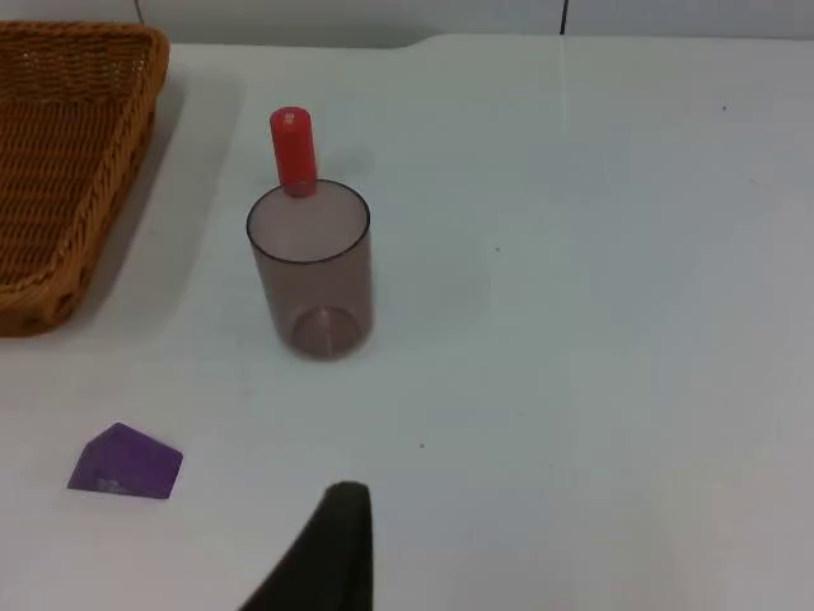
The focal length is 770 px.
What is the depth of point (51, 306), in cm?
47.3
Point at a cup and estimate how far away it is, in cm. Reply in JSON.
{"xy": [309, 269], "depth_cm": 41.7}
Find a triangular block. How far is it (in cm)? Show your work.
Location: (125, 462)
Edges: (80, 454), (181, 466)
Apparent span = √((181 - 80)² + (466 - 454)²) = 102 px
True span ≈ 5.9 cm
Depth = focal length · true span / apparent span = 770 · 5.9 / 102 = 44.5 cm
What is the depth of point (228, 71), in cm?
70.8
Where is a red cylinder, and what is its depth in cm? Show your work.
Location: (294, 150)
Edges: (275, 154), (314, 148)
Apparent span = √((314 - 275)² + (154 - 148)²) = 39 px
True span ≈ 2.8 cm
Depth = focal length · true span / apparent span = 770 · 2.8 / 39 = 55.3 cm
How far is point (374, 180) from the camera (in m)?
0.604
